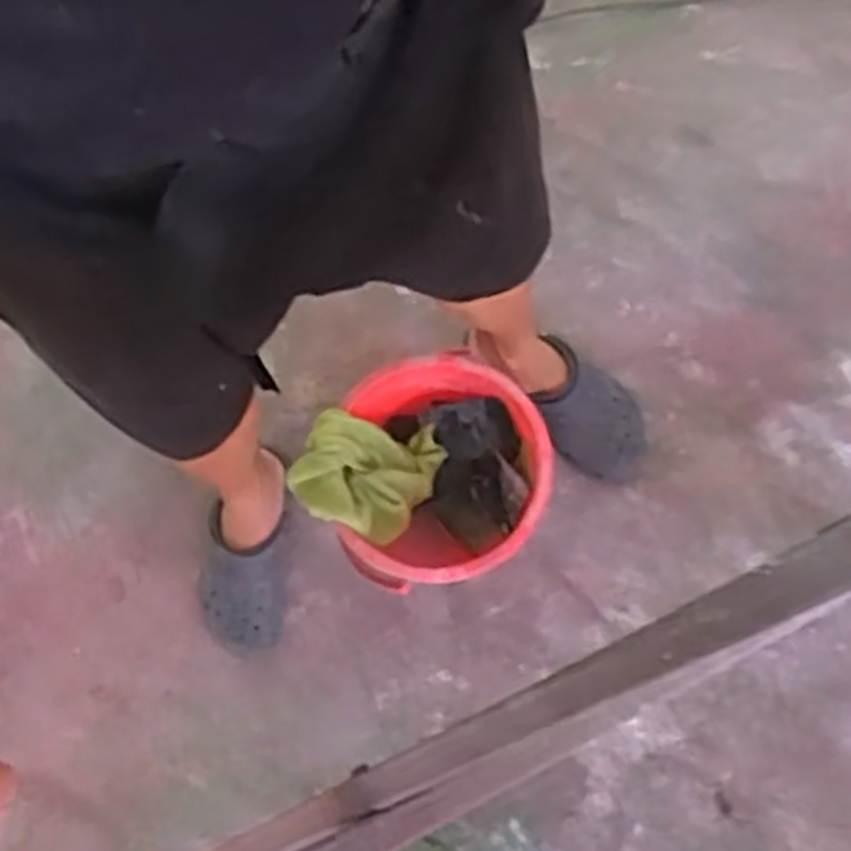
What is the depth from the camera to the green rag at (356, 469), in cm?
117.4
